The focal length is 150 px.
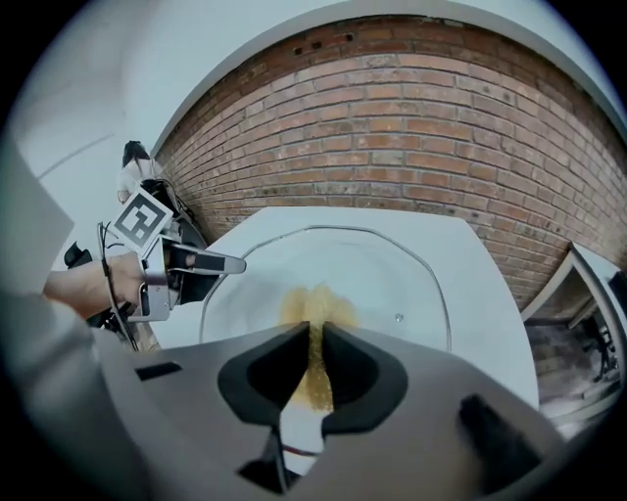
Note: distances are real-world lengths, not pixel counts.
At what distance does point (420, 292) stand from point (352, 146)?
1.767ft

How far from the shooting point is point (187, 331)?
213 mm

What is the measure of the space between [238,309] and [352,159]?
609mm

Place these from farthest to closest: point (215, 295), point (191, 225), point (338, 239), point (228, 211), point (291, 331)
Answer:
point (191, 225)
point (228, 211)
point (338, 239)
point (215, 295)
point (291, 331)

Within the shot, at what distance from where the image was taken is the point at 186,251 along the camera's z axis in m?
0.163

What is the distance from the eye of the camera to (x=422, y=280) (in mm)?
236

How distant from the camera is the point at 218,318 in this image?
0.773ft

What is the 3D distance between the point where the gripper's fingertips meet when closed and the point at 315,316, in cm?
1.1

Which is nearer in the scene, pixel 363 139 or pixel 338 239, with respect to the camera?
pixel 338 239

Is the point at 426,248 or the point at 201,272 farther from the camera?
the point at 426,248

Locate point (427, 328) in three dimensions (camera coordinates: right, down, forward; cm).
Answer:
(16.6, 11.3, 17.2)

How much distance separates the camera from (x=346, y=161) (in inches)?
20.78

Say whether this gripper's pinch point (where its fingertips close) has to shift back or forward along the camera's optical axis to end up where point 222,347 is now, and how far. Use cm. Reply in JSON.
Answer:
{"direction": "back", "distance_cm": 4.7}

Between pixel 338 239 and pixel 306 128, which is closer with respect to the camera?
pixel 338 239

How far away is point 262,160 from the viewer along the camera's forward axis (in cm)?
67.2

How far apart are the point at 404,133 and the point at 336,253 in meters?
0.489

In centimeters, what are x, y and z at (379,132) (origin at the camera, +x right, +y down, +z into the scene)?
(23.0, -41.9, 41.6)

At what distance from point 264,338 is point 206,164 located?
1.271m

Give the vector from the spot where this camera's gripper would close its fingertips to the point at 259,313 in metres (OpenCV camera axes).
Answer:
(-0.089, 0.056, 0.132)

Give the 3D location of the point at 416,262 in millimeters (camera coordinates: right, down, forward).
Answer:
(211, 24, 271)

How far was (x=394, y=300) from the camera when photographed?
0.717ft

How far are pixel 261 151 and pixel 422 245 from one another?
791 mm

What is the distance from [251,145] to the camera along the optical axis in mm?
638

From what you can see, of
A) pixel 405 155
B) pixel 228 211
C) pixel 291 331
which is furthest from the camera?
pixel 228 211

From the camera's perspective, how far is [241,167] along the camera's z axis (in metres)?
0.748

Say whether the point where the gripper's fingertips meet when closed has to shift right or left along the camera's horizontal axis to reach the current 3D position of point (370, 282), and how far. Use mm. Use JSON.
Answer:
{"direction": "right", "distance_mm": 109}

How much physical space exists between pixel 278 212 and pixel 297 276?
0.381 metres
